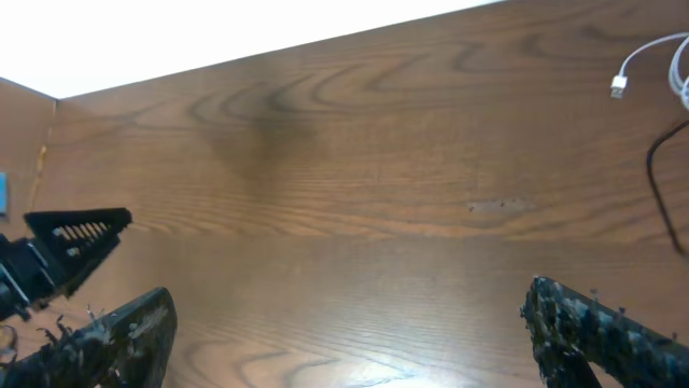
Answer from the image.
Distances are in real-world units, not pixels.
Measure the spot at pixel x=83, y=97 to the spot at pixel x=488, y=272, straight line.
103.8cm.

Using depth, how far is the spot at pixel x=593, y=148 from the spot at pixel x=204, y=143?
64.8cm.

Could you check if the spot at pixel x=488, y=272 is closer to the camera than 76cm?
Yep.

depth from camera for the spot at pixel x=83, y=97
90.5cm.

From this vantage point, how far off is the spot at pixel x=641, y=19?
43.9cm.

